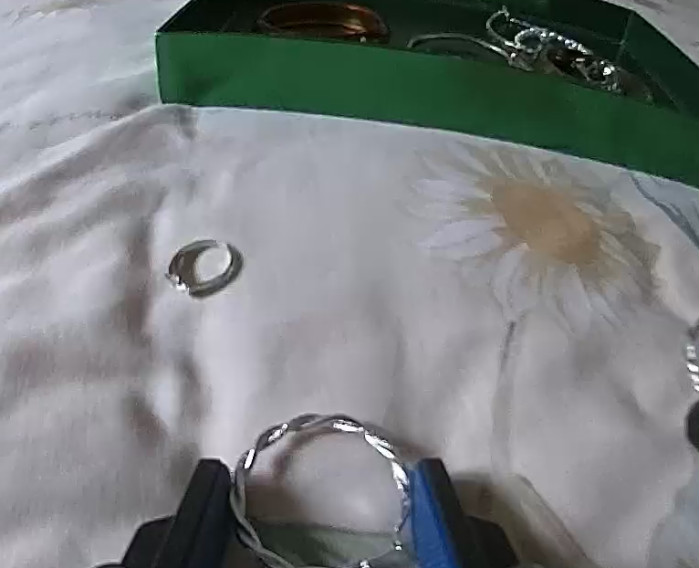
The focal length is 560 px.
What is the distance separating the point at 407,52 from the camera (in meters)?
0.208

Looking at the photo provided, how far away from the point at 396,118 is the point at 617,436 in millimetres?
153

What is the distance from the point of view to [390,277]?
15.9 centimetres

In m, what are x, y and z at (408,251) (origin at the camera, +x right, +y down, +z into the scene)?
(0.018, -0.010, 0.167)

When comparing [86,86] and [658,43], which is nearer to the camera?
[86,86]

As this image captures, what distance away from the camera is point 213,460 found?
0.358 ft

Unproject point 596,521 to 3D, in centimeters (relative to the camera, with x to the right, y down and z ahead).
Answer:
(5.7, 5.3, 11.1)

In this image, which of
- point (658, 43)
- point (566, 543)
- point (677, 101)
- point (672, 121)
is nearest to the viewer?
point (566, 543)

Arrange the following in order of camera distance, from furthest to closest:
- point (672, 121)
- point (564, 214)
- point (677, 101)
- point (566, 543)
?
point (677, 101) → point (672, 121) → point (564, 214) → point (566, 543)

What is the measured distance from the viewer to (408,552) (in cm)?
10.5

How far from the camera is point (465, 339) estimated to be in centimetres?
14.4

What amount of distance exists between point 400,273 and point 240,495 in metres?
0.078

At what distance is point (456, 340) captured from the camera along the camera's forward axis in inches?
5.68

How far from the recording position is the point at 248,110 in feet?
0.733

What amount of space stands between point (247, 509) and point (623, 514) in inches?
3.41

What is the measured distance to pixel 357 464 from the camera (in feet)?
0.387

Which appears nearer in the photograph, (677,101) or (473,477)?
(473,477)

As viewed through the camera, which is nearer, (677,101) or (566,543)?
(566,543)

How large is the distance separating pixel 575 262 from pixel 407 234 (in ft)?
0.183

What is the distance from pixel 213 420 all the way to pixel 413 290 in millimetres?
66

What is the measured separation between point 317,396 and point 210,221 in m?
0.071

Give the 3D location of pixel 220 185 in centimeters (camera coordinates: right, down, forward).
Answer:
(-4.3, -3.3, 18.4)

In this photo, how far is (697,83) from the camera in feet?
0.942
